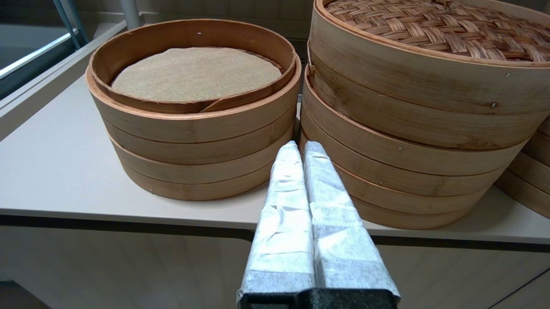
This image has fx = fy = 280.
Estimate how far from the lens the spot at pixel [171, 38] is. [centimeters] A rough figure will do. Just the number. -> 41
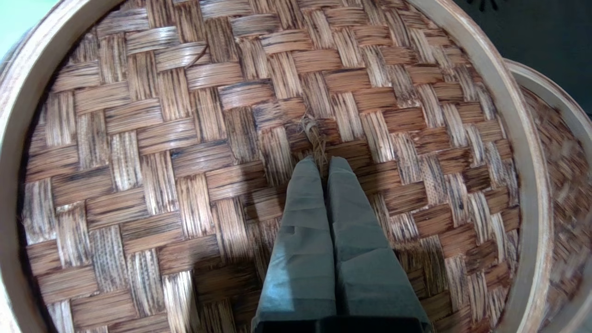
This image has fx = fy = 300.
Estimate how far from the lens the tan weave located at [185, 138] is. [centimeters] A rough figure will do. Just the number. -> 14
